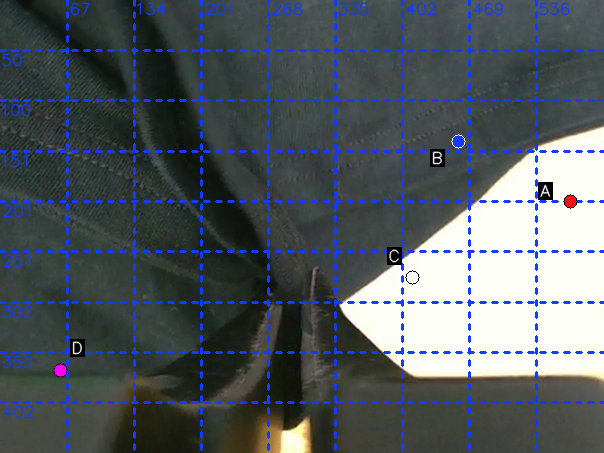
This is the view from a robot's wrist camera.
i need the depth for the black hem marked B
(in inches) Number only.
6.7
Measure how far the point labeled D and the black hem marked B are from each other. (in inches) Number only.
6.0
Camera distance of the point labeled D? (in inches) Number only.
6.9
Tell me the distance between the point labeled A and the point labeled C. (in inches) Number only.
2.8
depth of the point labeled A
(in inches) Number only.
8.0
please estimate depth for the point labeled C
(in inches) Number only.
7.9
